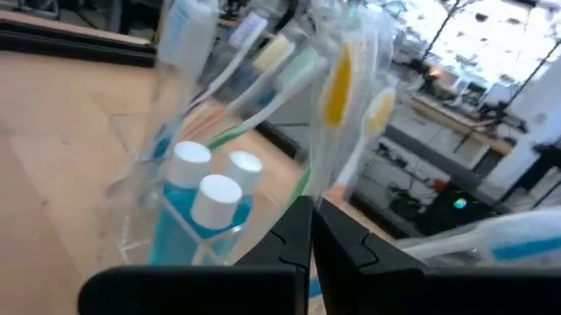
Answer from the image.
**Question:** Answer this for the image: pixel column 372, row 223 closer to the camera than pixel column 206, row 226? Write 1 for yes and 0 for no.
**Answer:** 0

**Question:** Do you think pixel column 442, row 26 or pixel column 189, row 18 is closer to the camera?
**Answer:** pixel column 189, row 18

**Question:** As seen in the photo, which lies farther from the camera: pixel column 66, row 110 or pixel column 471, row 177?
**Answer:** pixel column 471, row 177

